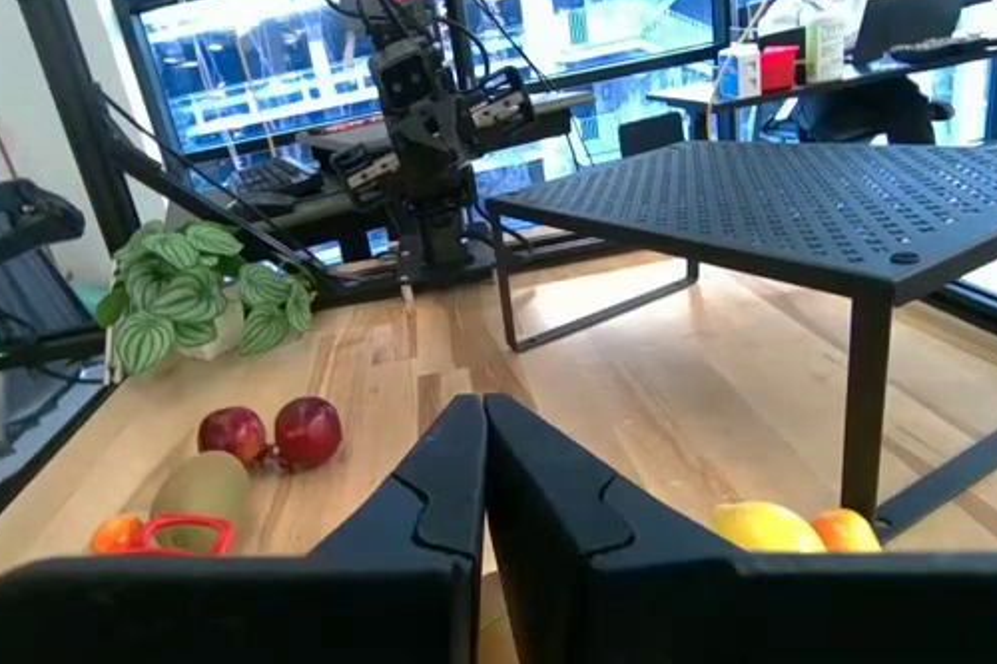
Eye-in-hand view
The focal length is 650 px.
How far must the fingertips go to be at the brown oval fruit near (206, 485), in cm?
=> 32.1 centimetres.
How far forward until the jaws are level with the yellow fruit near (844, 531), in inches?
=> 5.1 inches.
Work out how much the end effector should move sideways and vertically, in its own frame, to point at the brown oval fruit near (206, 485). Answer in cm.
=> Left 14.4 centimetres and down 17.8 centimetres.
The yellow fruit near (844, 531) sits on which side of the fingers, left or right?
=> Right.
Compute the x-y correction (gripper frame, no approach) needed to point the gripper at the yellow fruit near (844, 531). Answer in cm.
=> Right 16.6 centimetres and down 13.1 centimetres.
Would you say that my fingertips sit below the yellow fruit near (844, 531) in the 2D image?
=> No.
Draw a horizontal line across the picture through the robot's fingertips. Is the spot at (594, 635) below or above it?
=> Below.
